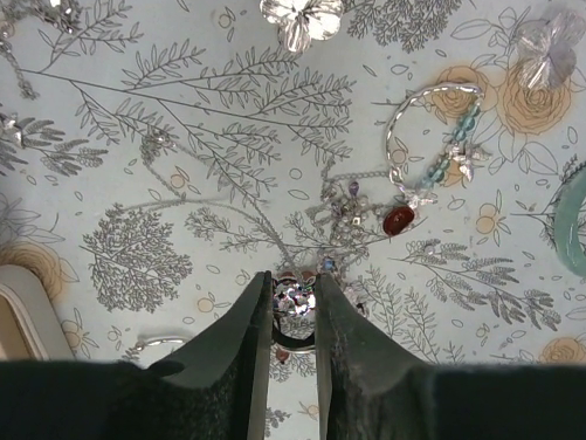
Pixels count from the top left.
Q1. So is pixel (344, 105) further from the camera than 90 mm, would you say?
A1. yes

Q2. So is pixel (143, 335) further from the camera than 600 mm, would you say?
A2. no

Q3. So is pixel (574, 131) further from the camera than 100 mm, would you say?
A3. yes

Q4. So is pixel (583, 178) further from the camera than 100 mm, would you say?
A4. yes

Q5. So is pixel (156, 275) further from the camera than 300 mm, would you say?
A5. no

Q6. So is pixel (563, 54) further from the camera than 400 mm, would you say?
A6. no

